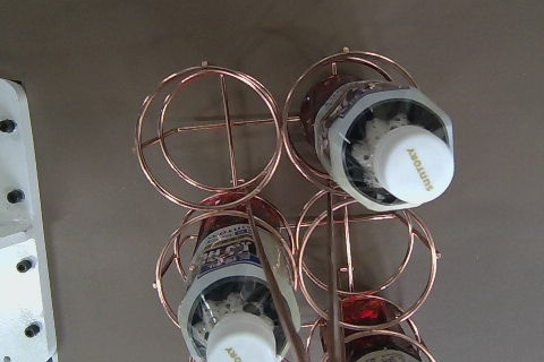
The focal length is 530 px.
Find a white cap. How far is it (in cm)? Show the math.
Location: (414, 166)
Endpoints: (378, 141), (447, 187)
Span in the image = √((447 − 378)² + (187 − 141)²) = 83 px
Real span ≈ 3.6 cm
Depth = focal length × real span ÷ span in the image = 530 × 3.6 ÷ 83 = 23.0 cm
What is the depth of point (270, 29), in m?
0.42
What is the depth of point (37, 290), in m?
0.47
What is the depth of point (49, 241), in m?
0.47
